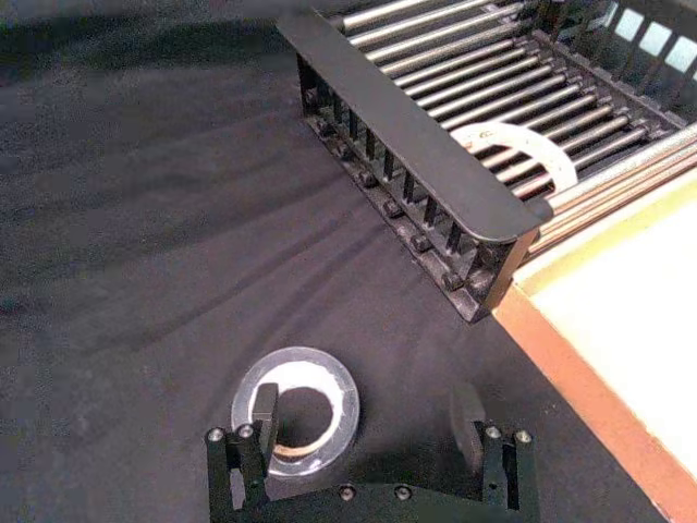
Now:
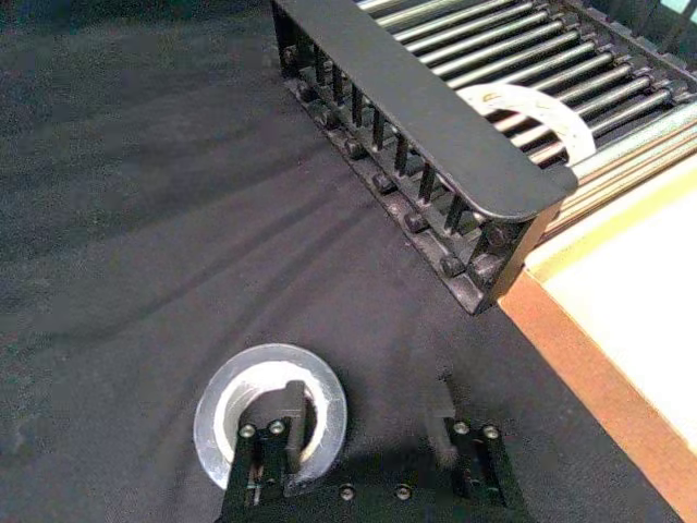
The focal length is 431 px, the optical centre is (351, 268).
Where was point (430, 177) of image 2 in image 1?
[434, 204]
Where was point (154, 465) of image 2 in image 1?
[198, 447]
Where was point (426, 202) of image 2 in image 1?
[430, 225]
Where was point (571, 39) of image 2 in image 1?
[559, 82]
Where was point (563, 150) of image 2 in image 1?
[550, 181]
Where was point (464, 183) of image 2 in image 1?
[458, 211]
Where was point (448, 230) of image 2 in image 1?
[449, 250]
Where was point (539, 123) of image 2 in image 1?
[529, 157]
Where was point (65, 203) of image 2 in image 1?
[116, 224]
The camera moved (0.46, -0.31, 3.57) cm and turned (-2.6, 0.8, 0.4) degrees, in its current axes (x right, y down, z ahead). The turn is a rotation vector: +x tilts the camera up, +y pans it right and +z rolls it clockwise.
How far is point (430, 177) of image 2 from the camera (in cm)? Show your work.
In image 1: (434, 204)
Lens distortion: small
With the camera's turn undone = (434, 204) rotated by (2.6, -0.8, -0.4) degrees = (428, 183)
Disparity in y = 183 - 177 = 6 px, too small to triangulate
Depth ~ 21.2 cm
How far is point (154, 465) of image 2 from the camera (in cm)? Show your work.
In image 1: (198, 447)
Lens distortion: small
With the camera's turn undone = (198, 447) rotated by (2.6, -0.8, -0.4) degrees = (195, 426)
Disparity in x = 195 - 154 = 41 px
Pixels from centre = 195 - 351 = -156 px
Depth = (focal length * move right - pixels from centre * move ahead) / disparity = (431 * 0.46 - (-156) * 3.57) / 41 = (198.26 - (-556.92)) / 41 = 755.18 / 41 = 18.4 cm
